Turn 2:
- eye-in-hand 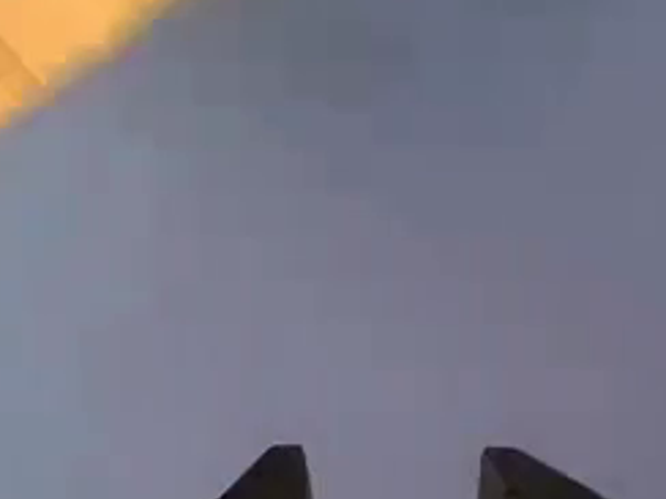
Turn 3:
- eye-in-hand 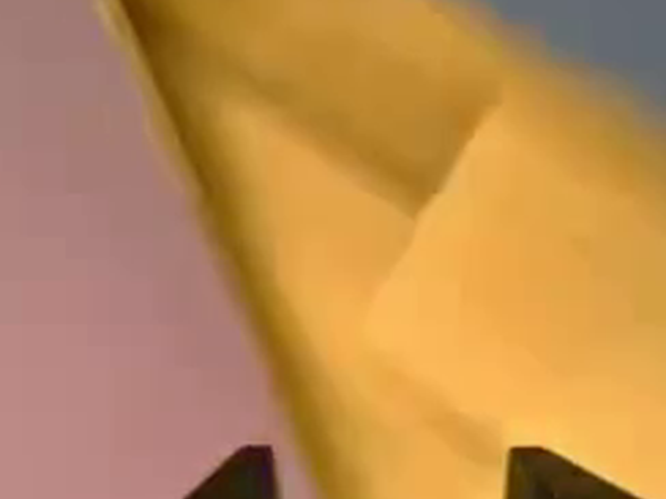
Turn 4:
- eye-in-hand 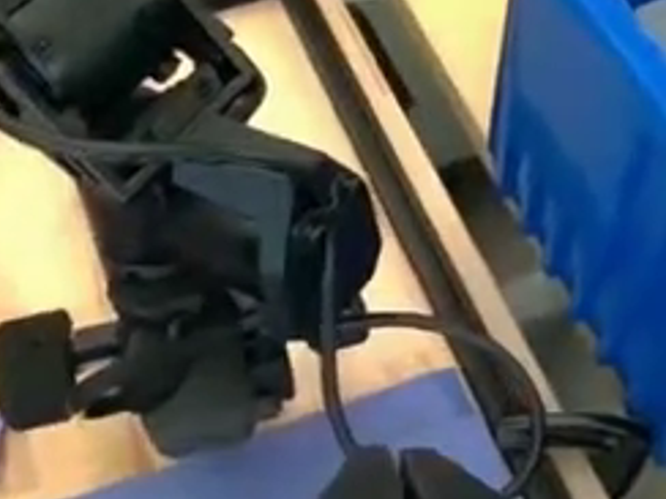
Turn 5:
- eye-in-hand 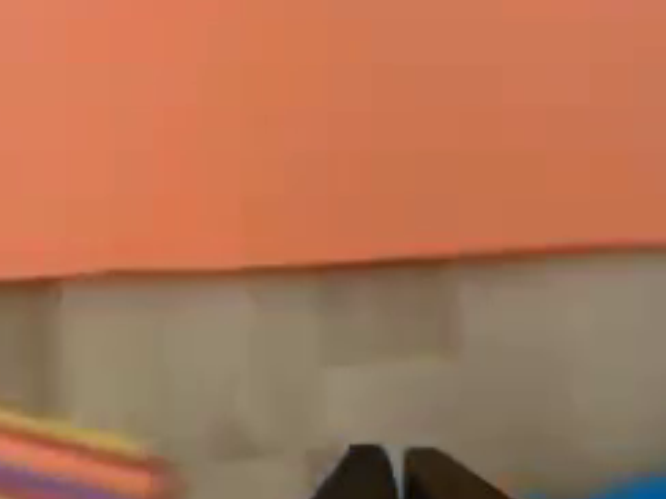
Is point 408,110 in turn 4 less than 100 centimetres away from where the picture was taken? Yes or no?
yes
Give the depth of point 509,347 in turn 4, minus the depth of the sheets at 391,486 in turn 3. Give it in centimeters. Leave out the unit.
37
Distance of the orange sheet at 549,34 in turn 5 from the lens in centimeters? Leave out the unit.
16
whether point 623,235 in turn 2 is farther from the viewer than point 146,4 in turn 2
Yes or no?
no
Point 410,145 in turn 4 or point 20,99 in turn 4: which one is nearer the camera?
point 20,99 in turn 4
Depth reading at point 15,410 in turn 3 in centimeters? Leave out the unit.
18
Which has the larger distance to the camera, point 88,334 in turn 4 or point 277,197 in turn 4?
point 88,334 in turn 4
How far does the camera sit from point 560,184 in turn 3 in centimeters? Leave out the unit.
12
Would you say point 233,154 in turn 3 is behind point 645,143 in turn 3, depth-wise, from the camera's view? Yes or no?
yes
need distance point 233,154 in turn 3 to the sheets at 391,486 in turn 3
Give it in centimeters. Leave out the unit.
6
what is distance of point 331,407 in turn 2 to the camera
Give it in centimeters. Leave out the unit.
21
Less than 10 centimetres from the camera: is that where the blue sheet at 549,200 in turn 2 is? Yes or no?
no
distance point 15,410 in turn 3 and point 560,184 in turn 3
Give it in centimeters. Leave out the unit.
12
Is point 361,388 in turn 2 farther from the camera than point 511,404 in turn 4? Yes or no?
no
